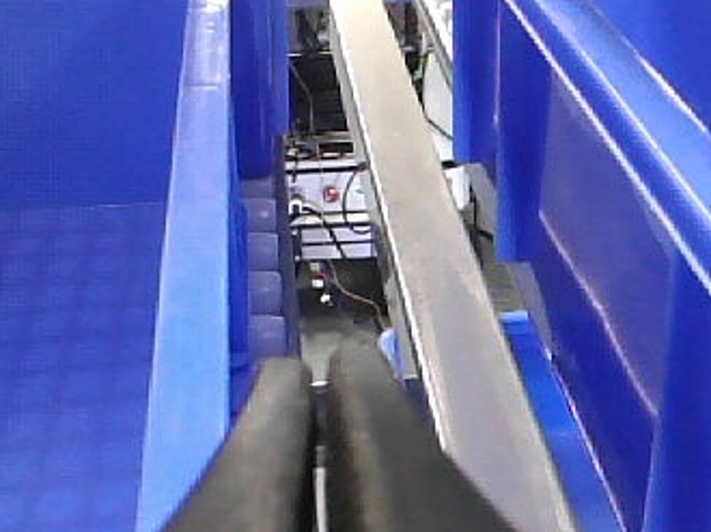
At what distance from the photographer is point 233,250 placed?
279mm

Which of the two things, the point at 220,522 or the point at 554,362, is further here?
the point at 554,362

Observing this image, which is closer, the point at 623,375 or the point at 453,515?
the point at 453,515

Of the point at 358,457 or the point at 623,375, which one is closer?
the point at 358,457

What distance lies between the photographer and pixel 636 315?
0.330 meters

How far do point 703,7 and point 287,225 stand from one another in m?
0.251

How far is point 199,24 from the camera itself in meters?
0.365

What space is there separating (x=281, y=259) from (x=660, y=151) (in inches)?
11.73

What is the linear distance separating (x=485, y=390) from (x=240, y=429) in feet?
1.035

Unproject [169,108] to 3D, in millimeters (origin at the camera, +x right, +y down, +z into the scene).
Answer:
(-95, -80, 530)

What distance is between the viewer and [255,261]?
532mm

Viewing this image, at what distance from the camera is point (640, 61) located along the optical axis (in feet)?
1.006

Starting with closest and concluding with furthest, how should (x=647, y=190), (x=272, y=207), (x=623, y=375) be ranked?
(x=647, y=190)
(x=623, y=375)
(x=272, y=207)

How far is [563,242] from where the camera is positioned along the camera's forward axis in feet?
1.344

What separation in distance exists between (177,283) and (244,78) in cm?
33.3

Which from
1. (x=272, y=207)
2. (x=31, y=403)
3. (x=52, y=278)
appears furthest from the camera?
(x=272, y=207)

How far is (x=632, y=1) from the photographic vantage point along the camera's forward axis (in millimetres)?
558

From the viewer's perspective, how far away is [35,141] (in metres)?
0.532

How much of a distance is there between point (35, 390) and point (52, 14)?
0.184 metres

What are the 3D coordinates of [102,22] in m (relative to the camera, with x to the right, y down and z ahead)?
(-0.123, -0.118, 0.502)

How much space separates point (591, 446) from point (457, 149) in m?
0.213

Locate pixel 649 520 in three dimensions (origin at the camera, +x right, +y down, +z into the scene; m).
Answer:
(0.082, 0.070, 0.310)

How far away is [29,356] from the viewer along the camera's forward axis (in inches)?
17.83
